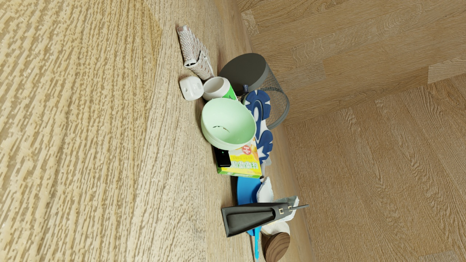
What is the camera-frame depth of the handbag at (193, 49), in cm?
96.9
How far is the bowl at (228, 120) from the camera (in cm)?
88.3
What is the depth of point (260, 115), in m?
1.059
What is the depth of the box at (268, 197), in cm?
111.0
